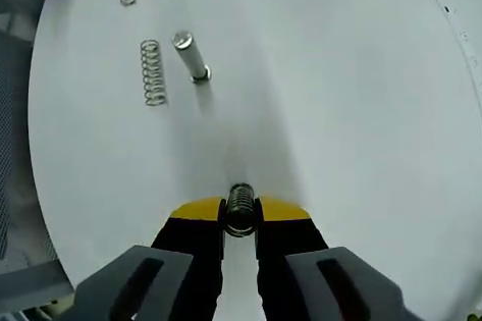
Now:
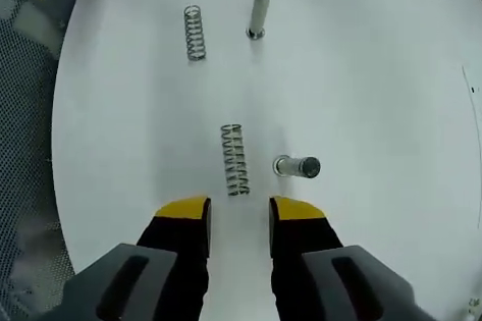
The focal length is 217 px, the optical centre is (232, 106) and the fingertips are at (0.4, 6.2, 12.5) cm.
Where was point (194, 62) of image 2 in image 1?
[127, 7]
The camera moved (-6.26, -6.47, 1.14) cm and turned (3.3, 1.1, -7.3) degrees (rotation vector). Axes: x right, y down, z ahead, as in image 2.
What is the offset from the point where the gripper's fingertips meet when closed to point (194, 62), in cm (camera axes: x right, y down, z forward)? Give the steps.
In image 1: (127, 7)
Lens distortion: too large to triangulate
Depth by eye: about 17.6 cm
Right of the camera = (x - centre x) * depth / focal length = (194 - 232) * 17.6 / 217 = -3.1 cm
Down from the camera = (y - centre y) * depth / focal length = (62 - 106) * 17.6 / 217 = -3.6 cm
From the fingertips = (right, down, depth) - fingertips = (-3.1, -3.6, 17.6) - (0.4, 6.2, 12.5) = (-3.5, -9.8, 5.1) cm
Is that point where the fingertips would close? no
